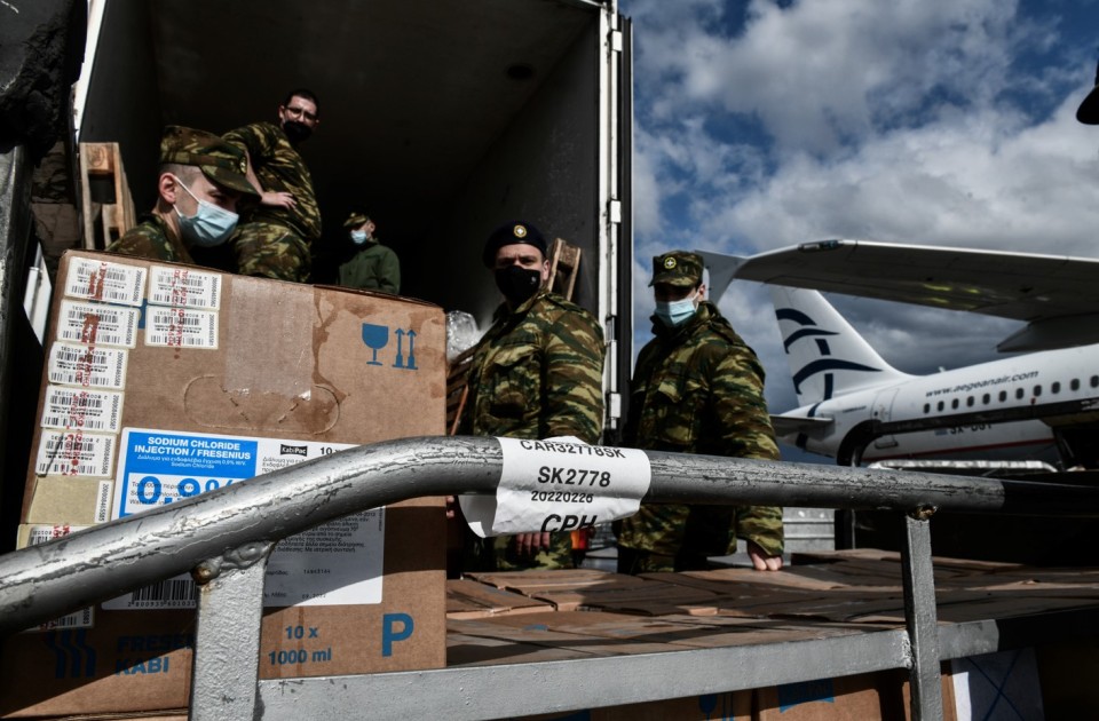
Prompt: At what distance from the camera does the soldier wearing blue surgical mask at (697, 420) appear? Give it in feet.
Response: ~10.3 ft.

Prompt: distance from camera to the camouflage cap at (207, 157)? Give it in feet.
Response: ~7.0 ft.

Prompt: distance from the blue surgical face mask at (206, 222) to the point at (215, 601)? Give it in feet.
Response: ~3.8 ft.

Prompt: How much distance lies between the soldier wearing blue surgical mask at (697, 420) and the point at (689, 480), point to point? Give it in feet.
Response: ~5.8 ft.

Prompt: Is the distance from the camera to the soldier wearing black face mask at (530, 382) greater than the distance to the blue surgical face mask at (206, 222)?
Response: Yes.

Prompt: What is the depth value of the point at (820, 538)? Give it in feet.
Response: ~14.5 ft.

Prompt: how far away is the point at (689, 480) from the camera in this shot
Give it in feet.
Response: ~4.7 ft.

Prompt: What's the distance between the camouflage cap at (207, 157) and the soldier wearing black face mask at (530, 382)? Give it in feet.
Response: ~4.0 ft.

